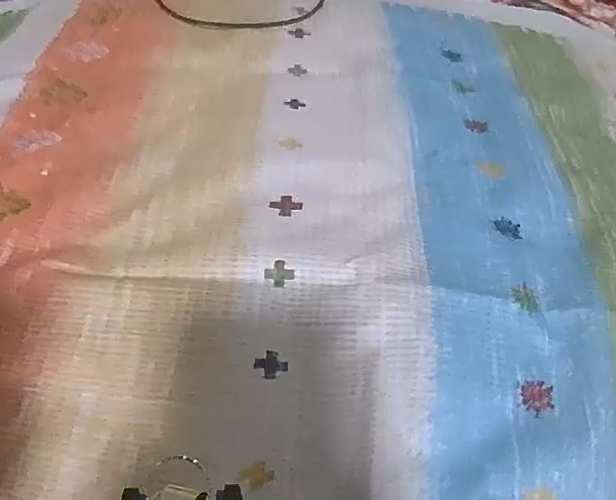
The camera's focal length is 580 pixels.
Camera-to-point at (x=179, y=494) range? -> 11.3 cm
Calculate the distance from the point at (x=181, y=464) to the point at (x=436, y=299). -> 16.0 cm
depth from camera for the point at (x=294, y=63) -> 47.2 cm
